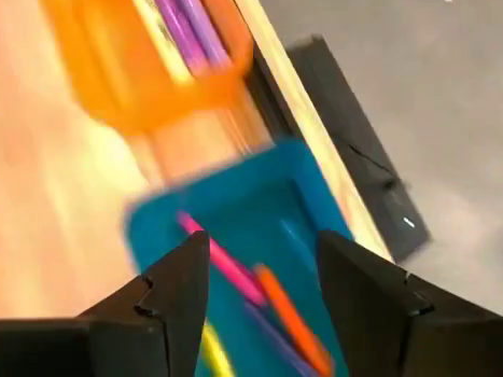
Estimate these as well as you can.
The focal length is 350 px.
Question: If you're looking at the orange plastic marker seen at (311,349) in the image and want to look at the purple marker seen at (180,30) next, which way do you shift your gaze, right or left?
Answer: left

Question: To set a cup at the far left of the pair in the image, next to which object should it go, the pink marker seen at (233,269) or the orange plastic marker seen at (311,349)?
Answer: the pink marker

